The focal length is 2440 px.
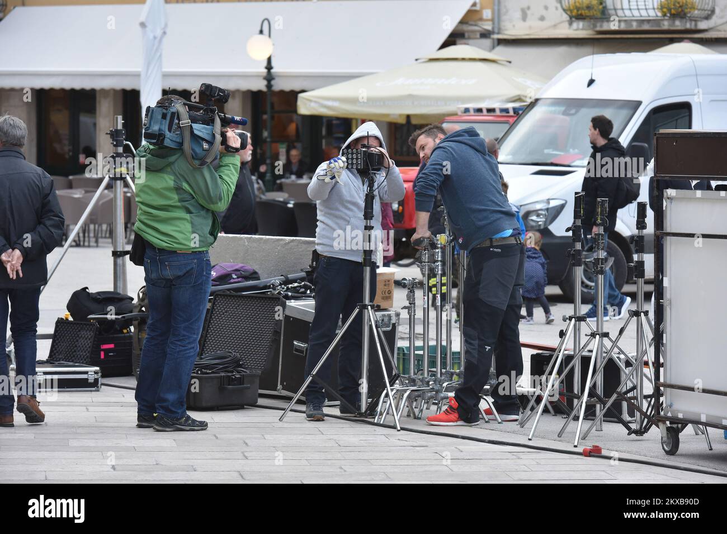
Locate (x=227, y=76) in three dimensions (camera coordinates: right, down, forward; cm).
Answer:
(-246, -345, 4422)

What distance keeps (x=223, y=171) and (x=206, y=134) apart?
447 millimetres

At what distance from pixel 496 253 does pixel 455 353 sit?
2.24m

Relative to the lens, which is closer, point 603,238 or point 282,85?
point 603,238

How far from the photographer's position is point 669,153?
12922mm

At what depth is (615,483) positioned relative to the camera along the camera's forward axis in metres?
11.6

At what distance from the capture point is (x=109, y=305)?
1880 cm

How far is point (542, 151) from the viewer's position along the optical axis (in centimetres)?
2758

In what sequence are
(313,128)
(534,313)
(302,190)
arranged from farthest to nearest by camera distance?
(313,128) → (302,190) → (534,313)

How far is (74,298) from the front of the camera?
19.0m

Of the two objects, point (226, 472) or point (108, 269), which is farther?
point (108, 269)

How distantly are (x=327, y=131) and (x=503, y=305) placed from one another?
118ft

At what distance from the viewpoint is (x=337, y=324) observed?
50.2 feet

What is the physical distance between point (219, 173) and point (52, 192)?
3.57 ft

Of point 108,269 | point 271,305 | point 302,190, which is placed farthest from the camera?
point 302,190

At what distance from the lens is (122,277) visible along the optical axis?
2031 cm

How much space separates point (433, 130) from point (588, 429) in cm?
259

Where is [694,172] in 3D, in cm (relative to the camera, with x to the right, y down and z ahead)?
(172, -49, 1269)

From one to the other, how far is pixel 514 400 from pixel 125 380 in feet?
12.7

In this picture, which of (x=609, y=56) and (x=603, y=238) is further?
(x=609, y=56)

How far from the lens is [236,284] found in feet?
59.3

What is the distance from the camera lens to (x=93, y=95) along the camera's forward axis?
53.1 meters
